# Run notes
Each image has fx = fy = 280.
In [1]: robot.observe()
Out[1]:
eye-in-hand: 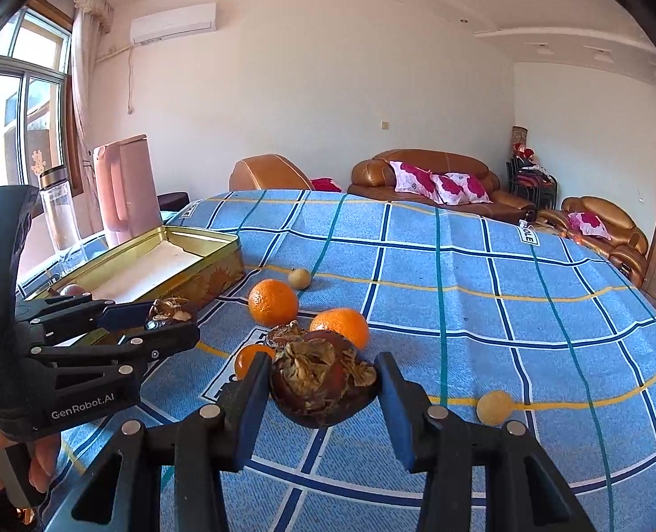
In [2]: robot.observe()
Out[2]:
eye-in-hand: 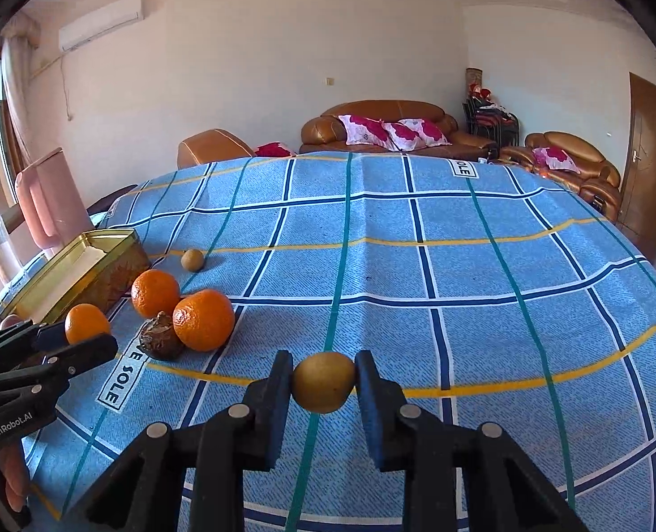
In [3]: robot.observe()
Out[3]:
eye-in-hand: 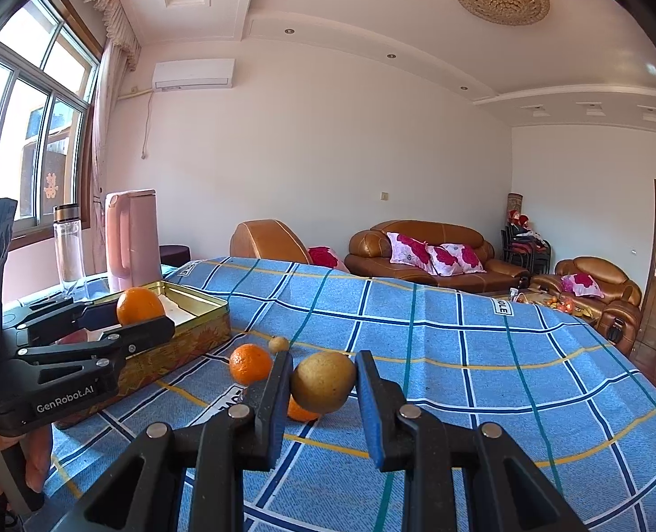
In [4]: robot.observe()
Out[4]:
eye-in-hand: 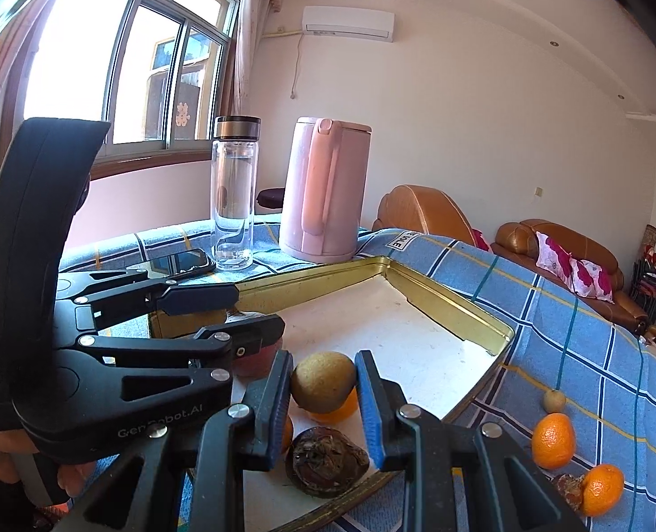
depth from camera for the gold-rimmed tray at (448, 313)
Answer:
~0.29 m.
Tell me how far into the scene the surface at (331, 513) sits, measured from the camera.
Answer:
~0.08 m.
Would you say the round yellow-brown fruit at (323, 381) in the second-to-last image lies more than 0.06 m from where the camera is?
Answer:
Yes.
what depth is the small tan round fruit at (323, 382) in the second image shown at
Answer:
~0.10 m.
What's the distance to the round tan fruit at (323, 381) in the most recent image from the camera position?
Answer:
~0.10 m.
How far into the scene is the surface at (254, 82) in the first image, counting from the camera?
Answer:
~2.05 m.
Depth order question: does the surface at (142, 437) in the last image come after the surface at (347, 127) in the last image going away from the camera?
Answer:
No.
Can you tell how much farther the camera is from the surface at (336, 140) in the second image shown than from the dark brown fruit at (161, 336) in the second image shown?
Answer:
~2.13 m.
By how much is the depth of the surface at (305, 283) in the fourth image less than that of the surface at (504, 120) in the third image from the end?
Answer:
2.38 m.
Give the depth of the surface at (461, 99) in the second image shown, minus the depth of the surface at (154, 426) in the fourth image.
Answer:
3.17 m.
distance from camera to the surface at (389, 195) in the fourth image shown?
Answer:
~1.82 m.
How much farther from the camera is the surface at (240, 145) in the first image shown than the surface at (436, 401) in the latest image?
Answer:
2.08 m.
